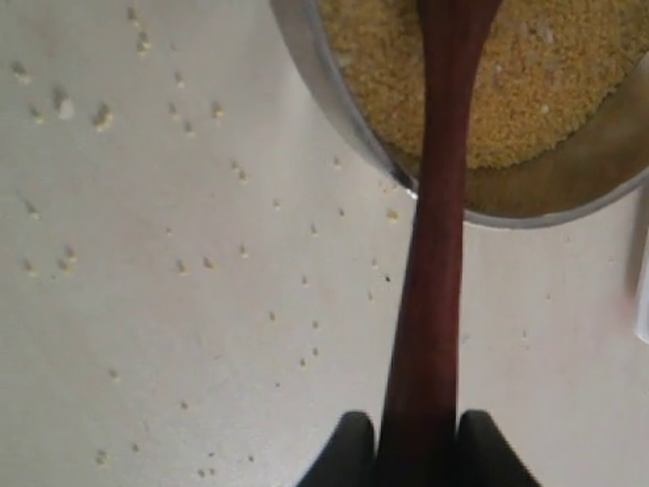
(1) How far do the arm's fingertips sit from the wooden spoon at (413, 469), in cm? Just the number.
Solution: 1.7
